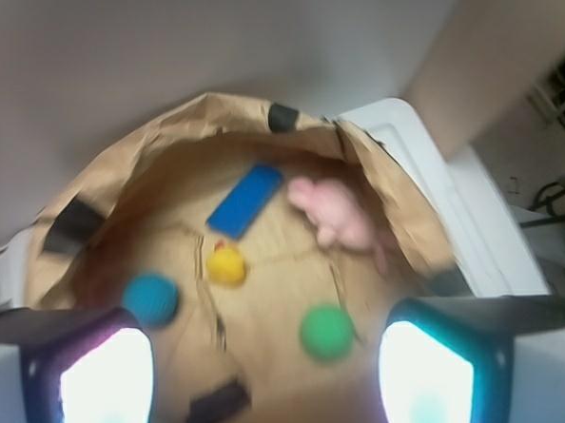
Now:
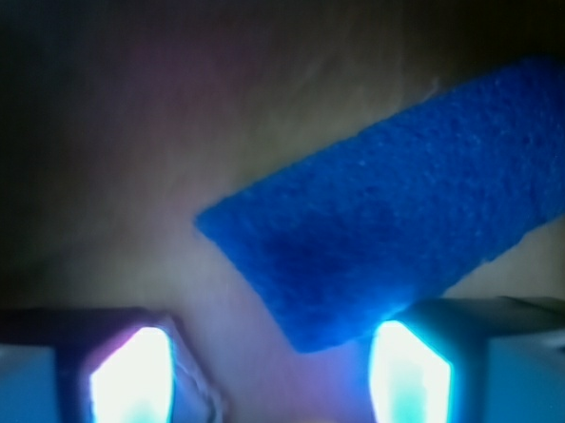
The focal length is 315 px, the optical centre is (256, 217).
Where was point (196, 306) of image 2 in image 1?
[195, 215]
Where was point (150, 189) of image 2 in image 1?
[186, 188]
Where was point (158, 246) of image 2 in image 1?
[187, 201]
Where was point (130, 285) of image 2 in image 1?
[180, 210]
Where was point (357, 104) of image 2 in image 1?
[232, 169]
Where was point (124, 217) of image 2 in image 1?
[180, 194]
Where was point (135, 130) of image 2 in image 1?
[184, 176]
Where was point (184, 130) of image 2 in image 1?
[194, 176]
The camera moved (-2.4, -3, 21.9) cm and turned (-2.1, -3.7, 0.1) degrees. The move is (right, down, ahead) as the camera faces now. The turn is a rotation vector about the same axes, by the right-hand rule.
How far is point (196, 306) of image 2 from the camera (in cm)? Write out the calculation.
In image 1: (195, 215)
Lens distortion: small
Without the rotation = (195, 215) rotated by (2.1, 3.7, -0.1) degrees = (216, 204)
Shift in y = 204 − 306 = -102 px
Pixels from centre = 204 − 217 = -13 px
Depth = (focal length × move down − pixels from centre × move ahead) ÷ shift = (315 × (-3) − (-13) × 21.9) ÷ (-102) = (-945 − (-284.7)) ÷ (-102) = -660.3 ÷ (-102) = 6.5 cm
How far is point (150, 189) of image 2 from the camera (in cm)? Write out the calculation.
In image 1: (186, 188)
Lens distortion: small
Without the rotation = (186, 188) rotated by (2.1, 3.7, -0.1) degrees = (207, 177)
Shift in x = 207 − 150 = 57 px
Pixels from centre = 207 − 256 = -49 px
Depth = (focal length × move right − pixels from centre × move ahead) ÷ shift = (315 × (-2.4) − (-49) × 21.9) ÷ 57 = (-756 − (-1073.1)) ÷ 57 = 317.1 ÷ 57 = 5.6 cm
